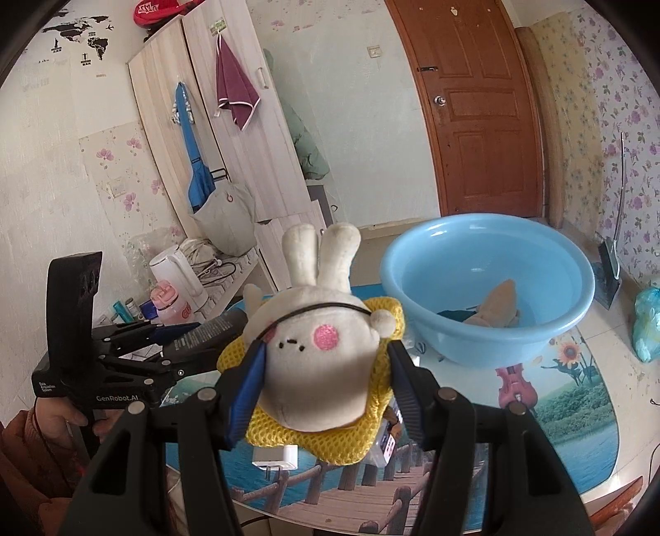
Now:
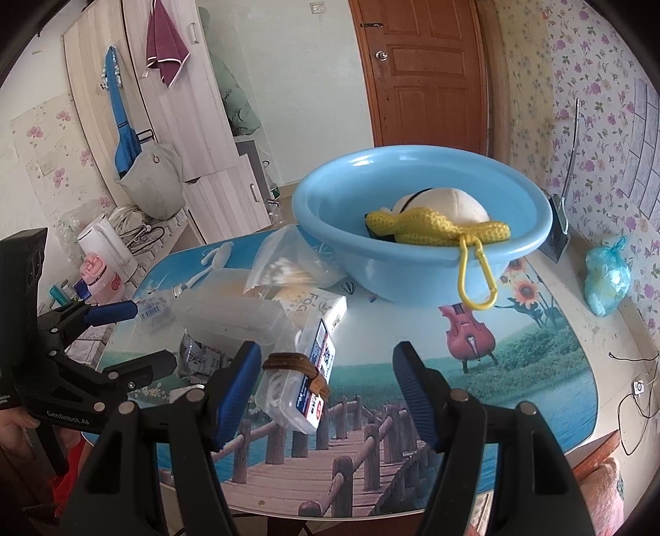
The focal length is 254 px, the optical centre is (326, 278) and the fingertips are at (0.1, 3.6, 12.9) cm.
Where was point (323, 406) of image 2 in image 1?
[394, 446]
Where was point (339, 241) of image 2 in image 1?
[418, 316]
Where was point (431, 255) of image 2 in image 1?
[491, 334]
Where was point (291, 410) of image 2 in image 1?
[375, 448]
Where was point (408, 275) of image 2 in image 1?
[472, 345]
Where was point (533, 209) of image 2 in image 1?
[580, 278]
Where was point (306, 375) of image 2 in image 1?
[389, 422]
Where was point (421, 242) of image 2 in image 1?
[484, 324]
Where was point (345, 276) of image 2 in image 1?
[418, 337]
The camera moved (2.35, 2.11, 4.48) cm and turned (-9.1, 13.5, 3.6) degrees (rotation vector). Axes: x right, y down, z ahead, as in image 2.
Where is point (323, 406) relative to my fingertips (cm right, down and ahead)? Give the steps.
In image 1: (394, 446)
Lens distortion: too large to triangulate
Estimated depth ≈ 17.3 cm
Right of the camera ≈ -0.3 cm
Down from the camera ≈ 9.6 cm
From the fingertips = (right, down, depth) - fingertips = (-0.3, 9.6, 17.3) - (0.1, 3.6, 12.9) = (-0.4, 6.0, 4.4) cm
Between the fingers? no
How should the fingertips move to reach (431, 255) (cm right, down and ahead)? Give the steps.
In image 1: (491, 334)
Lens distortion: too large to triangulate
Estimated depth ≈ 13.4 cm
Right of the camera ≈ 5.9 cm
Down from the camera ≈ -1.3 cm
From the fingertips = (right, down, depth) - fingertips = (5.9, -1.3, 13.4) - (0.1, 3.6, 12.9) = (5.8, -4.9, 0.5) cm
Between the fingers? no
